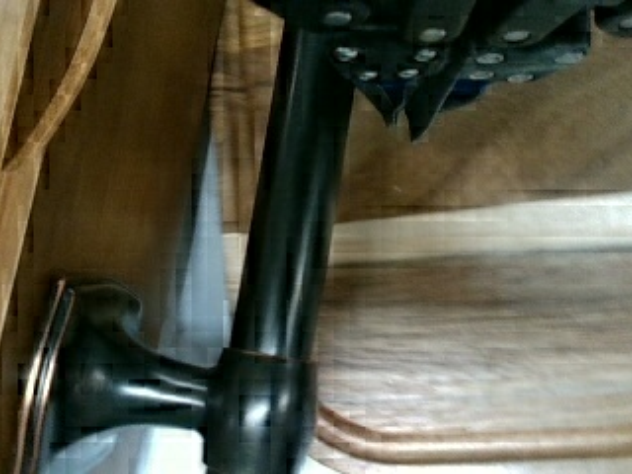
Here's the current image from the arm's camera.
Question: How far does the camera sit from the surface at (198,352)?
A) 0.221 meters
B) 0.374 meters
Answer: A

Question: I want the one farther from the camera, the surface at (299,315) or the surface at (605,141).
A) the surface at (299,315)
B) the surface at (605,141)
Answer: B

Question: Work out how far the surface at (530,192) is from the camera's viewpoint.
A) 0.100 meters
B) 0.996 meters
C) 0.216 meters
D) 0.464 meters
Answer: C

Question: What's the depth to the surface at (360,182)?
A) 0.223 meters
B) 0.331 meters
Answer: A

Question: Estimate depth: the surface at (198,399).
A) 0.063 meters
B) 0.136 meters
Answer: B

Question: how far away is the surface at (206,91) from the camera in this shot
A) 0.144 meters
B) 0.232 meters
Answer: B

Question: What is the distance between the surface at (206,91) and the surface at (299,315), measured point to point?
A) 0.012 meters
B) 0.124 meters
C) 0.026 meters
D) 0.057 meters
Answer: B

